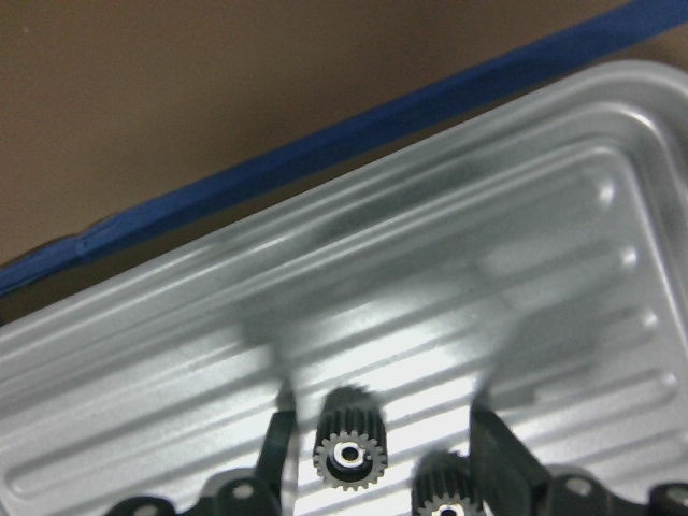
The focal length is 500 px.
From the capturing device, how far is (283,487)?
11.5cm

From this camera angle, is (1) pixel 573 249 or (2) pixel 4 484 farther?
(2) pixel 4 484

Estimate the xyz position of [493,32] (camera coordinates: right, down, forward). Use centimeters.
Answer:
(3.7, -5.7, 12.7)

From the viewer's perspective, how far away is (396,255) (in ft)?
0.45

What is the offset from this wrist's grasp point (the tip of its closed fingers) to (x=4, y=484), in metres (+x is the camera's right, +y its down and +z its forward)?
(-0.124, 0.015, 0.002)

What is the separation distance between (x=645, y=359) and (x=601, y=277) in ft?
0.09

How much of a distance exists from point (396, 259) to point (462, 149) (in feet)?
0.11

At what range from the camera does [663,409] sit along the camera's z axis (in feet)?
0.46

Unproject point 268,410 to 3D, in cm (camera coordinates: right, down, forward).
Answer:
(-2.5, 4.7, 15.0)

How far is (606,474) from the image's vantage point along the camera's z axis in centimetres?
14.5

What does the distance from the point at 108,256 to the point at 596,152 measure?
0.14 m

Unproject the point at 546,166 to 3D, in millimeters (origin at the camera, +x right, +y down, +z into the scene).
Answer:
(51, -23, 130)

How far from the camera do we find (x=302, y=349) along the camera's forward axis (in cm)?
14.5

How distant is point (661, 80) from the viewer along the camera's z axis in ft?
0.39

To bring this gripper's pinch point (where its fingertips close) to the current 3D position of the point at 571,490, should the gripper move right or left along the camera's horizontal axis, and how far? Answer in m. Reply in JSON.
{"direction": "right", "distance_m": 0.036}

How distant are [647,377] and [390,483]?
80 mm

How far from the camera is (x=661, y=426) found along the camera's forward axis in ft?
0.46

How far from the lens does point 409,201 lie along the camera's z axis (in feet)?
0.44

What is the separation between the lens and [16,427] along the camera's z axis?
157mm

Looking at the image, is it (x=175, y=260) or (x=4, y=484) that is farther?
(x=4, y=484)

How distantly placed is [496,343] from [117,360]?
112mm

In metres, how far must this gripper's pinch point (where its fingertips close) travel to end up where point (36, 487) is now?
0.11

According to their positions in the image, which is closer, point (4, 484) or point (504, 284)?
point (504, 284)

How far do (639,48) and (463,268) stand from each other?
2.79 inches
